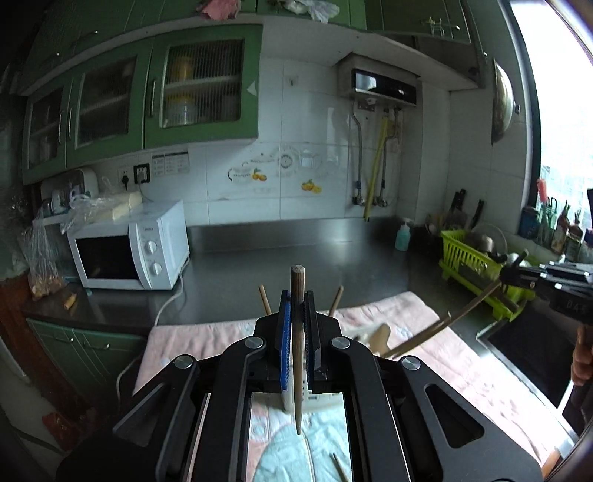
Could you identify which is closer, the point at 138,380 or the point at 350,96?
the point at 138,380

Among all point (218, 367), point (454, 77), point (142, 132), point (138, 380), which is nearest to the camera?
point (218, 367)

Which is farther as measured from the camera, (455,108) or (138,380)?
(455,108)

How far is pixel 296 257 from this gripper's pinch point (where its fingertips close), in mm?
858

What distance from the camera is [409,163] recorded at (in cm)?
104.7

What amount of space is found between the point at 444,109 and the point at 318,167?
0.788 meters

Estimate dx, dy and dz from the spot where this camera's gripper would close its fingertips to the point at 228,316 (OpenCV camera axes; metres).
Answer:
(-0.198, 0.179, 0.462)

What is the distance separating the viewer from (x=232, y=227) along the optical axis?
39.80 inches

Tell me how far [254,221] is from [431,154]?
95.8 cm

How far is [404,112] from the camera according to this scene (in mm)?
986

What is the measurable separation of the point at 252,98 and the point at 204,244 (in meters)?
0.680

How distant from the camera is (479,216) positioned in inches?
33.72

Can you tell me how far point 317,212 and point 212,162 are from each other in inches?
21.57

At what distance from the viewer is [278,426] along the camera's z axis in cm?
29.4

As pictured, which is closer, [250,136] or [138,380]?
[138,380]

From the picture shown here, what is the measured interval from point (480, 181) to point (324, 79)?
0.896m

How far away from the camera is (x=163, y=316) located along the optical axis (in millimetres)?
554

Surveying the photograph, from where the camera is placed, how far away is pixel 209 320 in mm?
568

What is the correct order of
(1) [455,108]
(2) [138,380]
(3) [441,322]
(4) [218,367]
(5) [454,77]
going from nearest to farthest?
(4) [218,367] → (3) [441,322] → (2) [138,380] → (5) [454,77] → (1) [455,108]

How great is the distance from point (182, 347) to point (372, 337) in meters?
0.422

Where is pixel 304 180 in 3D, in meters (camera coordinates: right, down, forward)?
(0.025, -0.273, 1.038)

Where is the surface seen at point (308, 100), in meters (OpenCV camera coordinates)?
(0.045, -0.632, 0.900)

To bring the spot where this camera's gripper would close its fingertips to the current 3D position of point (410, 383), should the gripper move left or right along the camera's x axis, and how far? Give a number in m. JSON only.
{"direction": "right", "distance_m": 0.036}

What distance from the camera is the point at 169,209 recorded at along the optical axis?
705 mm

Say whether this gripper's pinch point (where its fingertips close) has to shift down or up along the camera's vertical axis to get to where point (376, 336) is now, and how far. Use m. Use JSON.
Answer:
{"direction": "down", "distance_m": 0.136}

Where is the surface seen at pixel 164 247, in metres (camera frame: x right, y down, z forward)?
(-0.421, 0.024, 0.625)

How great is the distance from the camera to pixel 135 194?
0.757 m
